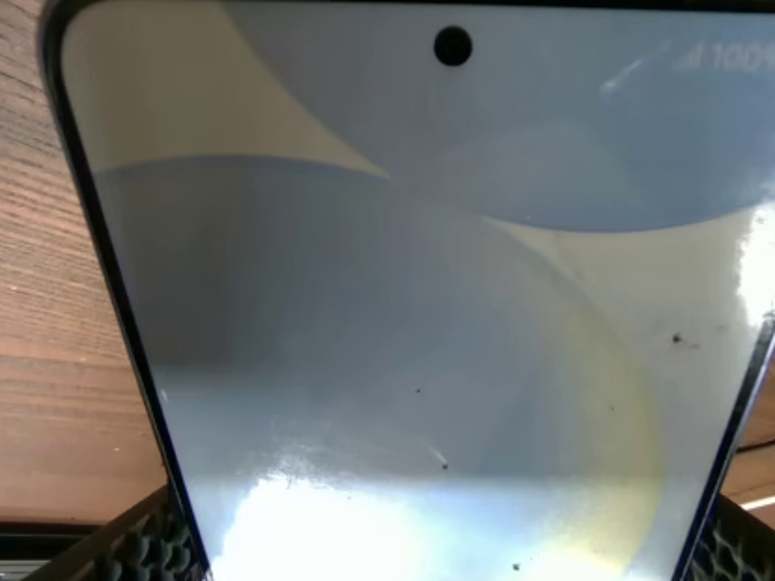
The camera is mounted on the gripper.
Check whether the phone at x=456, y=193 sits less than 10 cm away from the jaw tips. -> yes
